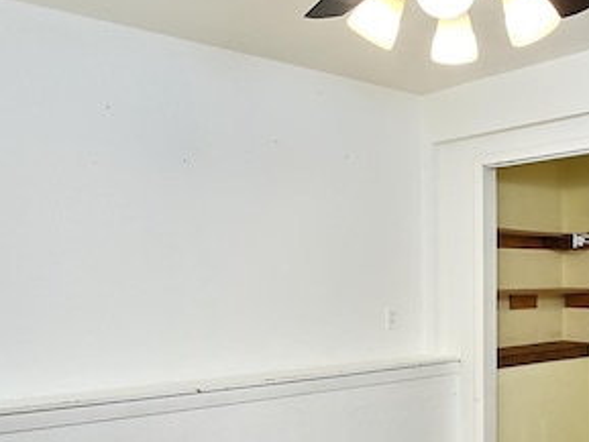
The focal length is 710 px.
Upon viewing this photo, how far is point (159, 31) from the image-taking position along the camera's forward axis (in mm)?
3081

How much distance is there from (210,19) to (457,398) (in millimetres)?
2223

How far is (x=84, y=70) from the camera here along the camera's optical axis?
294 cm

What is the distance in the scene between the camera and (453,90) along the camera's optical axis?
147 inches

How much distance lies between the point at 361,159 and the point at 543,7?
2002mm

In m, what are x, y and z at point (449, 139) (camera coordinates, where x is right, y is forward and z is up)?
(0.83, 3.76, 0.43)

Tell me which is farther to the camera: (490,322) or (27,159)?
(490,322)

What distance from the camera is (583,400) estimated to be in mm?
4323

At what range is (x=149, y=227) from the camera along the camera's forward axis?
9.88ft

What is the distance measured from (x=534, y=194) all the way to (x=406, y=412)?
174 cm

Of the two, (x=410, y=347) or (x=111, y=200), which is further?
(x=410, y=347)

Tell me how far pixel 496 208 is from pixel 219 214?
1.61 meters

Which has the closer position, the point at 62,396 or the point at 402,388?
the point at 62,396

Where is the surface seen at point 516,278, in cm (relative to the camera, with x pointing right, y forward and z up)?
(137, 424, -35)

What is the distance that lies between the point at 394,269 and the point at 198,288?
1.11 m

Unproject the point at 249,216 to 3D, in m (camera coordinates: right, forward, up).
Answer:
(-0.19, 3.27, 0.01)

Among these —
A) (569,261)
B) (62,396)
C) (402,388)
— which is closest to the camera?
(62,396)

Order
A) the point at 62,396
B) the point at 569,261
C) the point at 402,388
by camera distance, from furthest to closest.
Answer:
the point at 569,261
the point at 402,388
the point at 62,396

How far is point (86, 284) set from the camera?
113 inches

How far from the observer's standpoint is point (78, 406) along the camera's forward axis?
263 centimetres

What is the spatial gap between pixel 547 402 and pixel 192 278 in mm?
2359

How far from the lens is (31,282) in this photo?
9.06 ft

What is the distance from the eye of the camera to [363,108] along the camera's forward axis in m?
3.68
